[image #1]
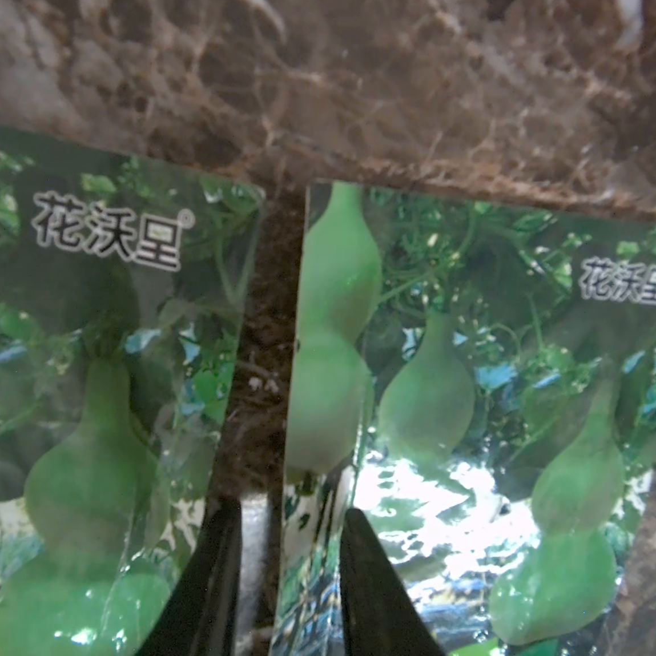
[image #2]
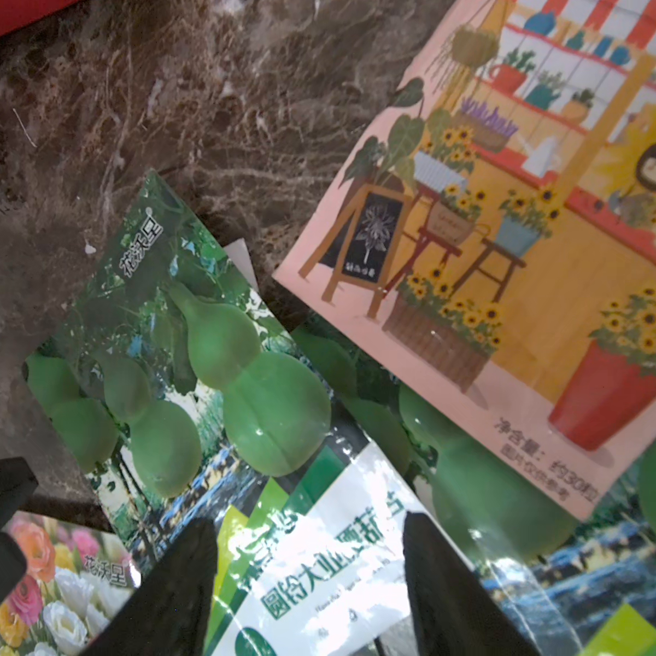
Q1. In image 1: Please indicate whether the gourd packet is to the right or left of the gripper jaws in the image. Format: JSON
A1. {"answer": "right"}

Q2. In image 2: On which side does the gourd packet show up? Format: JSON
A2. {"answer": "left"}

